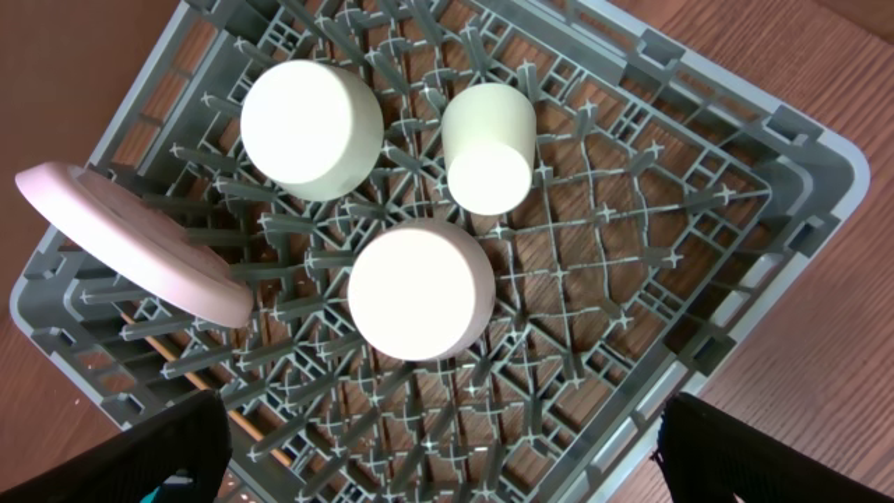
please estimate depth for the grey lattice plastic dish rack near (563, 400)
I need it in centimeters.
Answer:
39.4 cm
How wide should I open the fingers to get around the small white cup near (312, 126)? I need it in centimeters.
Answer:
11.3 cm
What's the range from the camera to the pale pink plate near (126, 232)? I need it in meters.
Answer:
0.276 m
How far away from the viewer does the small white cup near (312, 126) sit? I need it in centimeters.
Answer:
35.5 cm
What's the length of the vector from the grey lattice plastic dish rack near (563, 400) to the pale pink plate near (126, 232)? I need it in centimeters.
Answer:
35.2 cm
